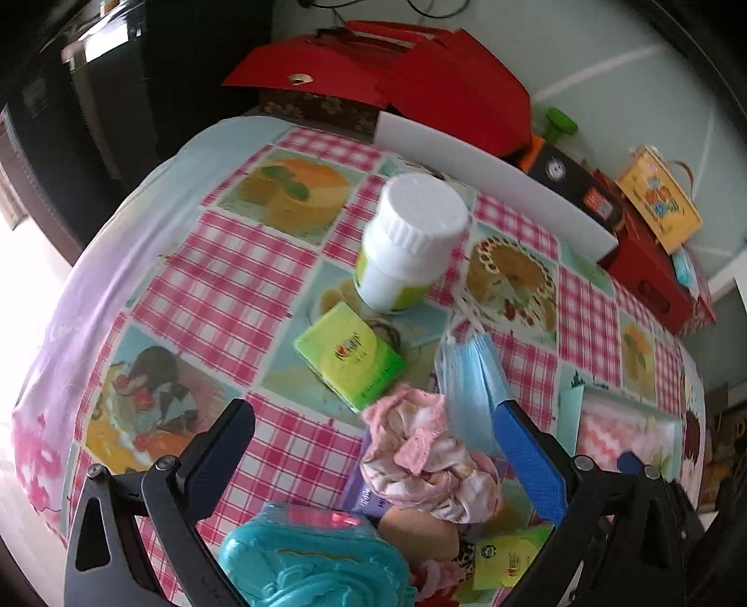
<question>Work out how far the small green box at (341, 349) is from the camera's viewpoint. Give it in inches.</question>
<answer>About 7.1 in</answer>
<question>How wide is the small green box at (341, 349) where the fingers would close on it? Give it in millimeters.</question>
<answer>About 62 mm</answer>
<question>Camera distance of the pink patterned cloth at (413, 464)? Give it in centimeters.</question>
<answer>About 13.1 cm</answer>
